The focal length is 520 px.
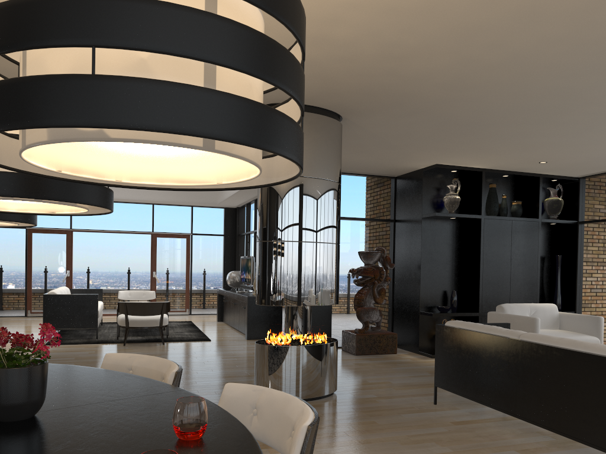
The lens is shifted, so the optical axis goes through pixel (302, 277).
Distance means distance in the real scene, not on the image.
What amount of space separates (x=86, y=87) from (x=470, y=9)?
2.94 m

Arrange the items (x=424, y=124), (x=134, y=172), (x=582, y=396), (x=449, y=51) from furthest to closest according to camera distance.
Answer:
1. (x=424, y=124)
2. (x=449, y=51)
3. (x=582, y=396)
4. (x=134, y=172)

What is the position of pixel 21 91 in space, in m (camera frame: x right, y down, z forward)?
(-0.35, -0.23, 0.65)

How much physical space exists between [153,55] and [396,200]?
7.89 meters

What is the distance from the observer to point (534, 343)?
367 cm

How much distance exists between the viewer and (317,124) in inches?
190

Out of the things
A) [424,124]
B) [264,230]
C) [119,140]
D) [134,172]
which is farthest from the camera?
[424,124]

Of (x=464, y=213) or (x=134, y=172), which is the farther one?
(x=464, y=213)

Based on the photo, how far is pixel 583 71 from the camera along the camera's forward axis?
12.7ft

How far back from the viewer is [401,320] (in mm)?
8180

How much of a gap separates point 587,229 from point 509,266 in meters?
1.48

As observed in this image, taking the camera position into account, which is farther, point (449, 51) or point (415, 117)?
point (415, 117)

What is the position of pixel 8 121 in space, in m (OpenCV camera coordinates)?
(-0.37, -0.19, 0.65)

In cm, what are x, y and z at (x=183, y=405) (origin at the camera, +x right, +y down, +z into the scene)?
(-32, 35, 142)

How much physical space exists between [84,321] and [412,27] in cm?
706

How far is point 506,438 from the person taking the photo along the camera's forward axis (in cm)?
389

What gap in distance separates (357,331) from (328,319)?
0.64 metres

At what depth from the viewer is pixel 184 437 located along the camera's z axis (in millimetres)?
1424

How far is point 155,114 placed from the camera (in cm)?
65

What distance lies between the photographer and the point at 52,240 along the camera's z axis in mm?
11993

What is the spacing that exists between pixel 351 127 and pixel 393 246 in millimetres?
3252

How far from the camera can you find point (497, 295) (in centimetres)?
770

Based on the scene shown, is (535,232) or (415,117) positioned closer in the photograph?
(415,117)
